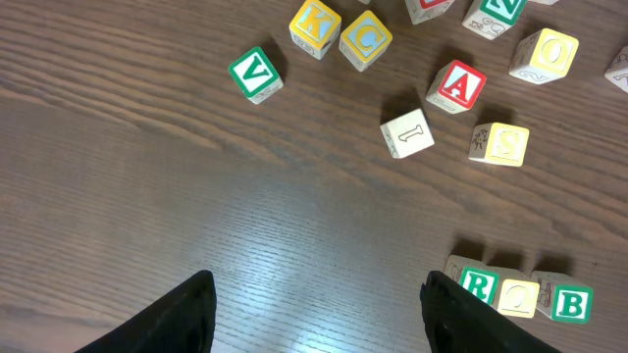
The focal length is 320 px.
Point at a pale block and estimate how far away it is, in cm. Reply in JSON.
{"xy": [406, 132], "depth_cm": 24.6}
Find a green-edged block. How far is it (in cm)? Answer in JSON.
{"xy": [251, 70], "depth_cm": 24.5}
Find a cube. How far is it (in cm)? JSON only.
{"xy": [542, 62], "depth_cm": 24.0}
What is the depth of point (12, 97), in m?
0.281
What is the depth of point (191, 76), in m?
0.276
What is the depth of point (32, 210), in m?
0.289
